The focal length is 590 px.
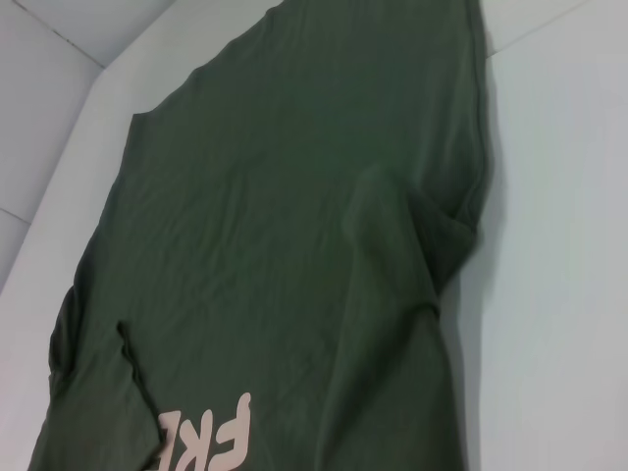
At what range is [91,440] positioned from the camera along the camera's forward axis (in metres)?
0.49

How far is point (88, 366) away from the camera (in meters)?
0.56

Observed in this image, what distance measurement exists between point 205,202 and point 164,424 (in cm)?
21.5

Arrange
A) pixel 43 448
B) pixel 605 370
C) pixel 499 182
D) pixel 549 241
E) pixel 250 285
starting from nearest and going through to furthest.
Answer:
pixel 605 370, pixel 549 241, pixel 499 182, pixel 250 285, pixel 43 448

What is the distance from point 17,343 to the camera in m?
0.75

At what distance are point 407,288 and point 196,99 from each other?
51.6 cm

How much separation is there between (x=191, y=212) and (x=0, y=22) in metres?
0.81

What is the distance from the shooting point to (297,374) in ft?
1.15

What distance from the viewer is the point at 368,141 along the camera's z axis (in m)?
0.42

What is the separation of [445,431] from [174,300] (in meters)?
0.31

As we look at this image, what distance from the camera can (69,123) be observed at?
3.785 ft

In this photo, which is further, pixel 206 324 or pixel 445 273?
pixel 206 324

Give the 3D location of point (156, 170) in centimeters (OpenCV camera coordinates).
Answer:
(-19.2, -7.8, 70.1)

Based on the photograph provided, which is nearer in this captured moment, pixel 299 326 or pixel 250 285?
pixel 299 326

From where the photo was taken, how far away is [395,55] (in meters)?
0.45

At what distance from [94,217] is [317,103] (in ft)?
1.36

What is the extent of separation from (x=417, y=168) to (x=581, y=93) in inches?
3.82

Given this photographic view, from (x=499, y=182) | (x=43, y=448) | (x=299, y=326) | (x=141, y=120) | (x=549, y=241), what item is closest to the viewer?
(x=549, y=241)

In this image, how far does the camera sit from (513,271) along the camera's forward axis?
0.28 metres

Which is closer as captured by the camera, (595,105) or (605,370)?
(605,370)

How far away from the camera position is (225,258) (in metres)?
0.48

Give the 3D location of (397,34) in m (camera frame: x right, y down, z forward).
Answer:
(0.061, -0.157, 0.464)

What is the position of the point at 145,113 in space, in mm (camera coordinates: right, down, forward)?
(-241, -171, 827)
